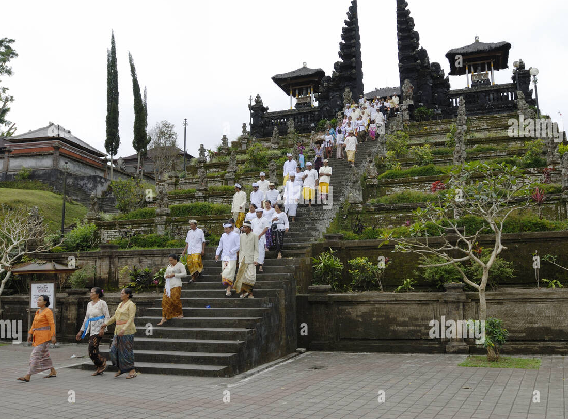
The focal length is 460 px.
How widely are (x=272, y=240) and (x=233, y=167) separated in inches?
526

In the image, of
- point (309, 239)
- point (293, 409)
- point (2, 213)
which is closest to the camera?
point (293, 409)

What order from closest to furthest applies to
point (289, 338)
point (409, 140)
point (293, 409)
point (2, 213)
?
point (293, 409)
point (289, 338)
point (2, 213)
point (409, 140)

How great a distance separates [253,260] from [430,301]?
4.01m

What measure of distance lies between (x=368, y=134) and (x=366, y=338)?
16.5m

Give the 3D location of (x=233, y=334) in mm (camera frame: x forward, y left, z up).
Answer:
(8900, 979, -2420)

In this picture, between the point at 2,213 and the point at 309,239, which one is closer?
the point at 309,239

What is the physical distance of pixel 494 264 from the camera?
10604mm

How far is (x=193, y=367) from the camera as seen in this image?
27.3ft

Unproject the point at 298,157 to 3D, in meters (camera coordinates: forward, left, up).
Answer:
(22.96, -0.72, 2.60)

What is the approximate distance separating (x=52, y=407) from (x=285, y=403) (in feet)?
10.4

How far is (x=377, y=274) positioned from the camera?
11.4m

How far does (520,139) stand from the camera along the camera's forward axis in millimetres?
21087

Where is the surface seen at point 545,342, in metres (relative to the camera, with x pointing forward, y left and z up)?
(9.26, -5.41, -2.76)

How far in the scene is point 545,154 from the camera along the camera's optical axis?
18.9 m

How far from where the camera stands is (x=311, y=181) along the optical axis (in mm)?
15100

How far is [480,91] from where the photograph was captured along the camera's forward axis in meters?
32.5

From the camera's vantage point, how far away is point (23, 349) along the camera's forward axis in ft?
43.1

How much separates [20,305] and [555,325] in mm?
15088

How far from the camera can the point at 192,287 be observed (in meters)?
11.5

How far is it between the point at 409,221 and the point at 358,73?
28.0 m

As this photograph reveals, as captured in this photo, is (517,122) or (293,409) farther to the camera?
(517,122)

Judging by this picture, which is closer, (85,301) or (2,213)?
(85,301)
